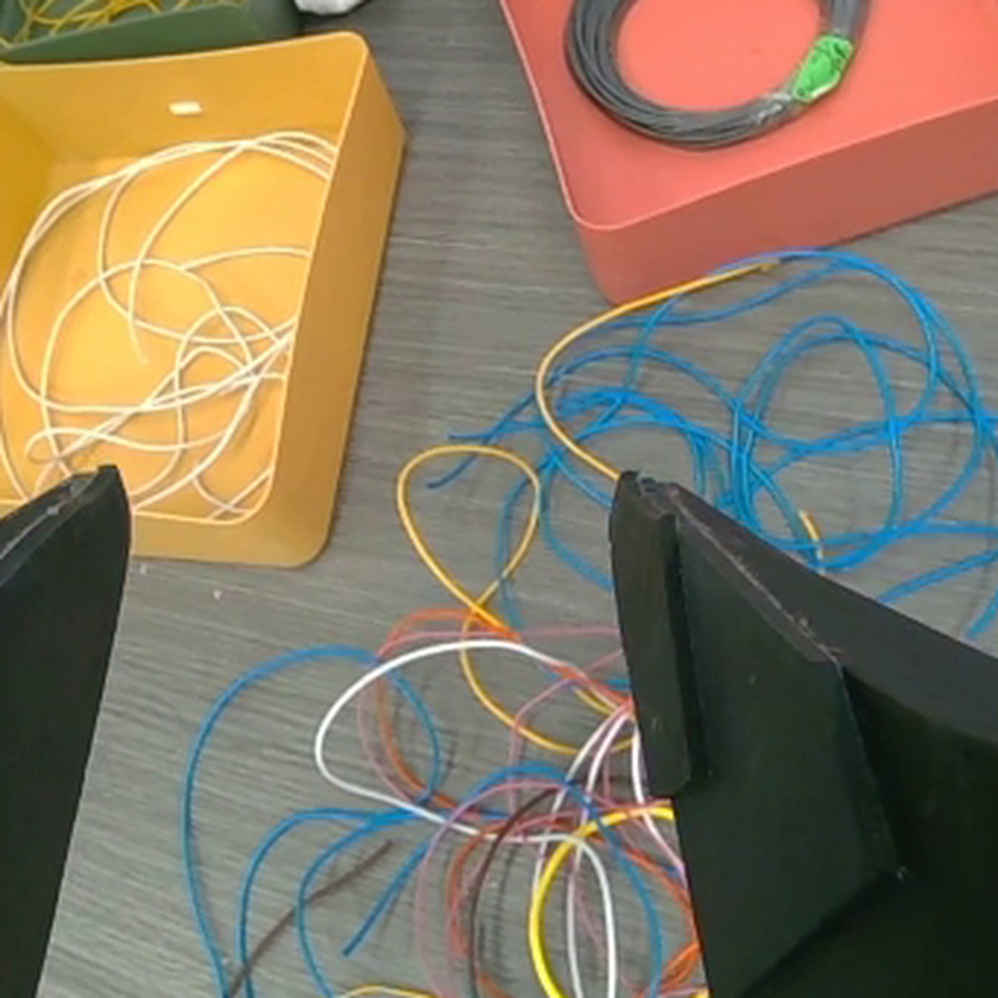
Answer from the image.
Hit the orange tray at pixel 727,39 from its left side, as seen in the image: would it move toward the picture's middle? No
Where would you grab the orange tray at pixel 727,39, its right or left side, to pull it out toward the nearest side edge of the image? Right
